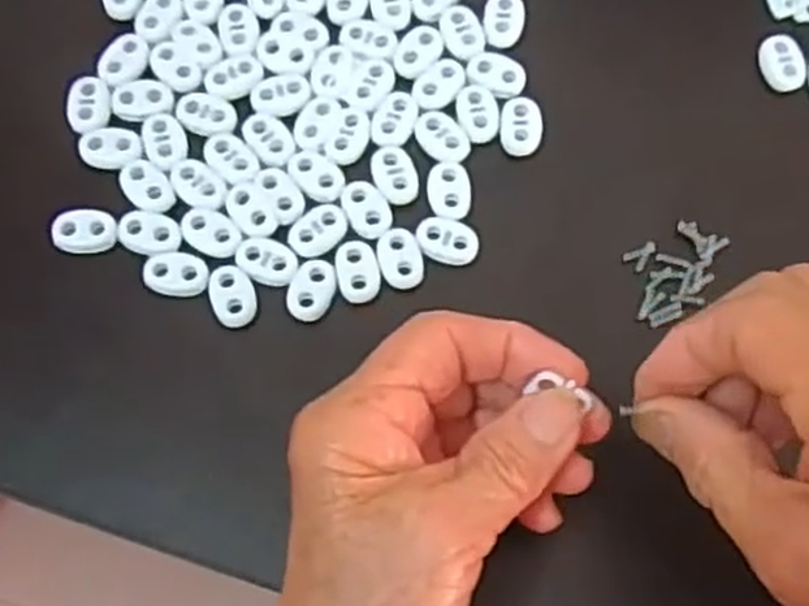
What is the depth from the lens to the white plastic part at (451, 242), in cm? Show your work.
Opposite edges: (417, 242), (479, 242)
Real size across the line of sight ≈ 2.2 cm
Apparent size = 479 − 417 = 62 px
Focal length ≈ 920 px
Distance = focal length × real size / apparent size = 920 × 2.2 / 62 = 32.6 cm
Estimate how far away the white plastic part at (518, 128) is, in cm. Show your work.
Opposite edges: (521, 97), (521, 158)
Real size across the line of sight ≈ 2.3 cm
Apparent size = 158 − 97 = 61 px
Distance = focal length × real size / apparent size = 920 × 2.3 / 61 = 34.7 cm
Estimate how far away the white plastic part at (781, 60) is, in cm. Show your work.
Opposite edges: (782, 34), (782, 94)
Real size across the line of sight ≈ 2.3 cm
Apparent size = 94 − 34 = 60 px
Distance = focal length × real size / apparent size = 920 × 2.3 / 60 = 35.3 cm
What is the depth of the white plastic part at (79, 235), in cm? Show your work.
Opposite edges: (50, 232), (117, 232)
Real size across the line of sight ≈ 2.4 cm
Apparent size = 117 − 50 = 67 px
Distance = focal length × real size / apparent size = 920 × 2.4 / 67 = 33.0 cm
